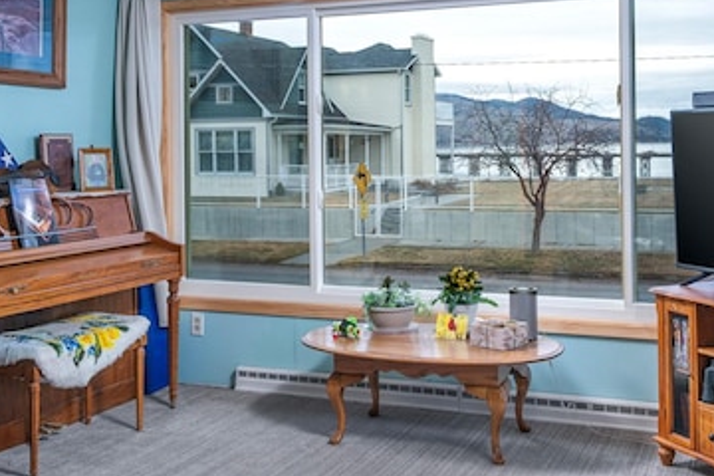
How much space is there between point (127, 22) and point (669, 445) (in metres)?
3.33

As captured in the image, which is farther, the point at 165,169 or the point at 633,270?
the point at 165,169

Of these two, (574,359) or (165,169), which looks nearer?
(574,359)

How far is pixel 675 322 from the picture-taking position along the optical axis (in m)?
3.38

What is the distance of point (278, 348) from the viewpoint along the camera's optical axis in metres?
4.66

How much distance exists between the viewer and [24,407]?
4097 millimetres

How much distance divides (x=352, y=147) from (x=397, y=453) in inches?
63.4

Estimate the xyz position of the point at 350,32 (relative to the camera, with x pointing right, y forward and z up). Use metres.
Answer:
(-0.03, 4.54, 1.06)

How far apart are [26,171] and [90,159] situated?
0.48 m

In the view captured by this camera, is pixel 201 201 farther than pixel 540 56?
Yes

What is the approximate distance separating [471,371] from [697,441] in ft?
2.92

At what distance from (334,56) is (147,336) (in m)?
1.69

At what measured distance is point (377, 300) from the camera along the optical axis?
4.04 m

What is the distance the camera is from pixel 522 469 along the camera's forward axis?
347 centimetres

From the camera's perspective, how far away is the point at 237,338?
476 cm

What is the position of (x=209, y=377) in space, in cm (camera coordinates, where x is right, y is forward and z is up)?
(-77, 486, -73)

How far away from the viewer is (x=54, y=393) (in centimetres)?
425

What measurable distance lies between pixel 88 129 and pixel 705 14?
3072 millimetres

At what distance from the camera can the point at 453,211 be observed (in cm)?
436

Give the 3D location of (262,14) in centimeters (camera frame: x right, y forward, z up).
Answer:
(-49, 469, 118)

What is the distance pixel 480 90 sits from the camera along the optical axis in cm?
423
